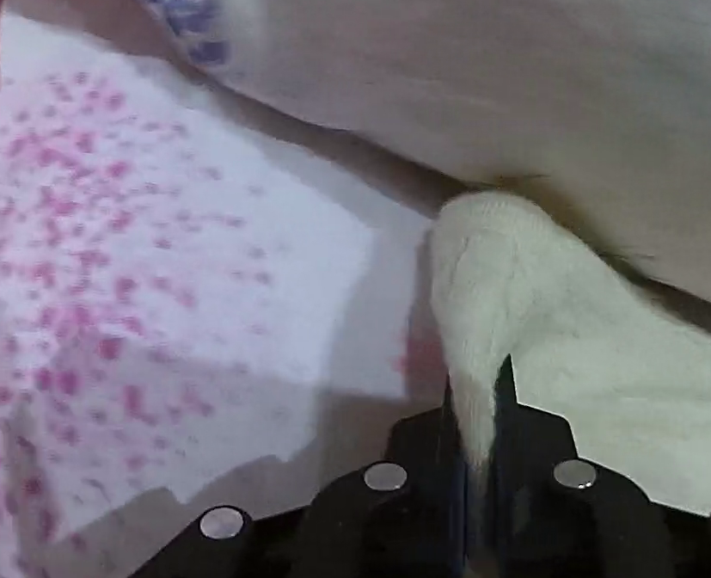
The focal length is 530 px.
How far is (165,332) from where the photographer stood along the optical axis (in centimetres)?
10.3

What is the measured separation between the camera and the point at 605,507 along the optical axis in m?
0.066

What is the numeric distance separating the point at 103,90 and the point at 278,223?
0.176ft

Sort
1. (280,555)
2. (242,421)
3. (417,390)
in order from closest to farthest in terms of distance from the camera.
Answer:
1. (280,555)
2. (242,421)
3. (417,390)

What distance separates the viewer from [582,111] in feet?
0.308

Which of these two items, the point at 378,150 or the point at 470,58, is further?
the point at 378,150

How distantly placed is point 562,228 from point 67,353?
0.118m

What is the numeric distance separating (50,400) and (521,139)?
0.366ft

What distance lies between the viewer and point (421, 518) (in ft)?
0.252

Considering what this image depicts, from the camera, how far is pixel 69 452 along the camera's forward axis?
0.288 ft

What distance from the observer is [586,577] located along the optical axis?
0.061 meters

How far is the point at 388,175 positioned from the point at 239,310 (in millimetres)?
57

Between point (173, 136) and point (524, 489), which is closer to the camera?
point (524, 489)

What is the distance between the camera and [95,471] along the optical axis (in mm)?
89

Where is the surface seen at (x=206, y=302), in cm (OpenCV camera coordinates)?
(-3.2, 0.3, 10.9)

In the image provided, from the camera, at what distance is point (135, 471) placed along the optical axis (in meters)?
0.093

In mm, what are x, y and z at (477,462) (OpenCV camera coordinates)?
(20, 31, 89)

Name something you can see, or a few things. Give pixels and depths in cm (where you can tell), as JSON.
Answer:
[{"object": "cream cable-knit garment", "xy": [612, 368]}, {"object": "big pale pillow", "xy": [655, 22], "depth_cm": 7.2}, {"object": "flowered bed sheet", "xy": [53, 237], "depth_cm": 9.7}]
